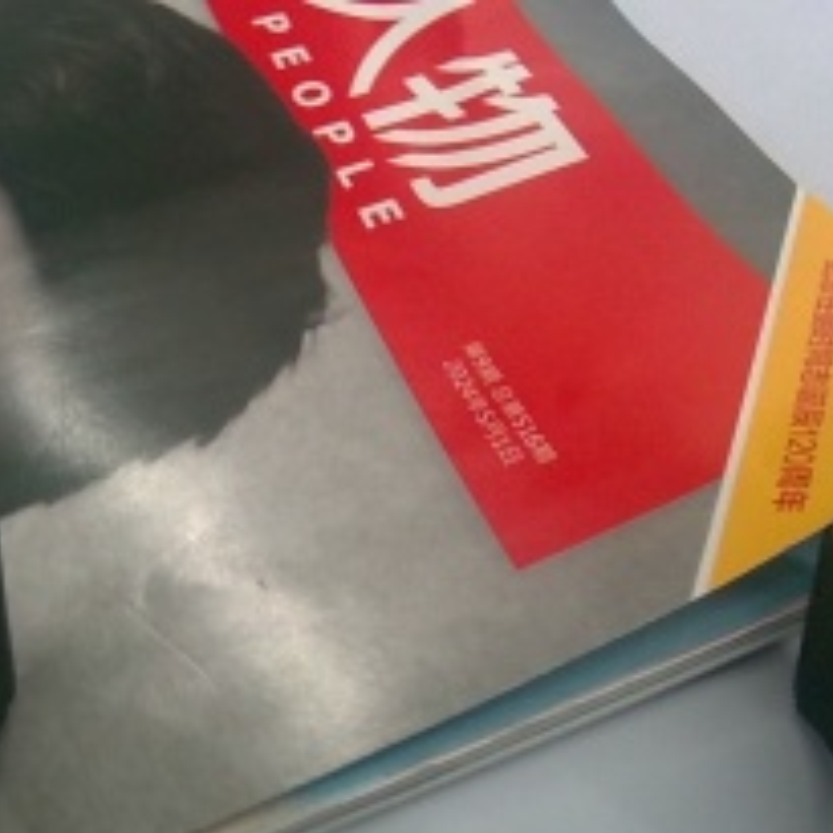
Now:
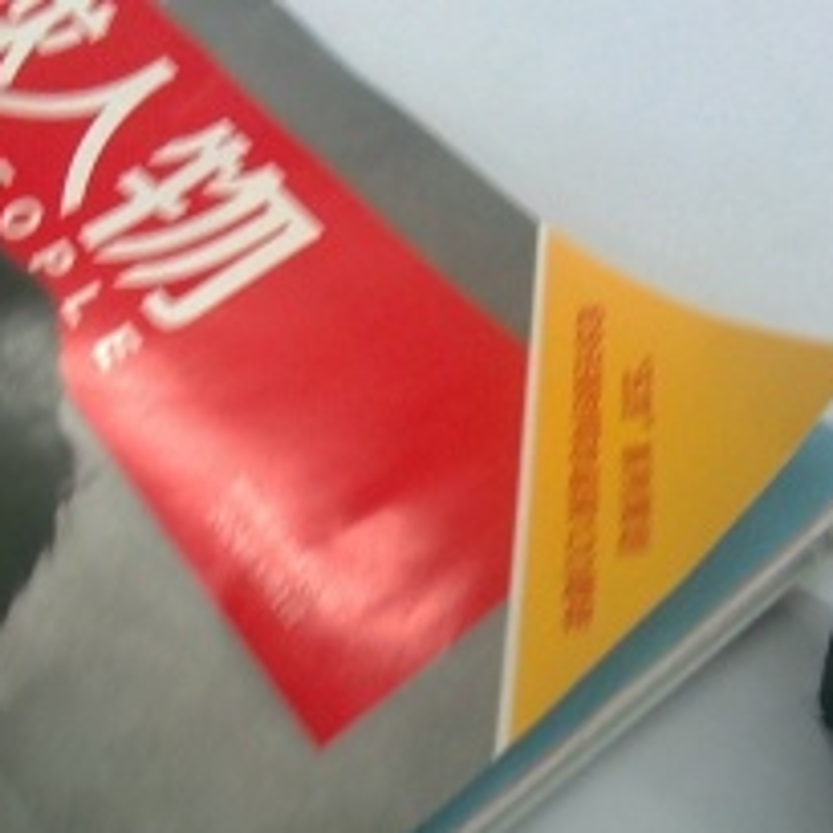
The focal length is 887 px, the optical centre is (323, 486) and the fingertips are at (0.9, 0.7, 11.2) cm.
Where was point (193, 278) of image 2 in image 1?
[459, 172]
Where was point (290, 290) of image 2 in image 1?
[549, 198]
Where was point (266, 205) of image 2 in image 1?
[537, 125]
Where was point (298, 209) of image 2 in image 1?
[567, 133]
